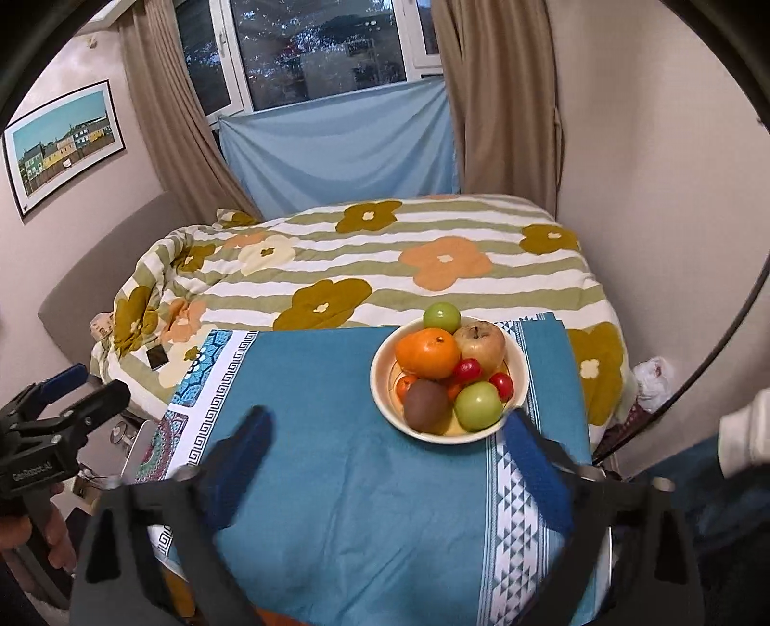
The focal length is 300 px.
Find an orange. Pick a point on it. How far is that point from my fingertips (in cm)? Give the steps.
Where the fingertips would meet: pixel (388, 410), depth ≈ 12.9 cm
Orange: pixel (429, 353), depth ≈ 31.8 cm
Ahead = object depth - fingertip depth = 31.8 - 12.9 = 18.9 cm
Right of the fingertips ≈ 4.6 cm
Down from the fingertips ≈ -1.1 cm
Total distance = √(ahead² + right² + down²) = √(18.9² + 4.6² + (-1.1)²) = 19.5 cm
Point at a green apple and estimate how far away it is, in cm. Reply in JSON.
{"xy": [477, 405], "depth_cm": 30.0}
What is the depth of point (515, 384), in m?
0.344
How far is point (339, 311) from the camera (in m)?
0.806
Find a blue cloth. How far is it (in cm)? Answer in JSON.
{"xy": [380, 142], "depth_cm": 131.7}
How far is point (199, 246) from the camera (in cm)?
123.1
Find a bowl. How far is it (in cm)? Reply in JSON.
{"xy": [386, 372], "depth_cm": 39.1}
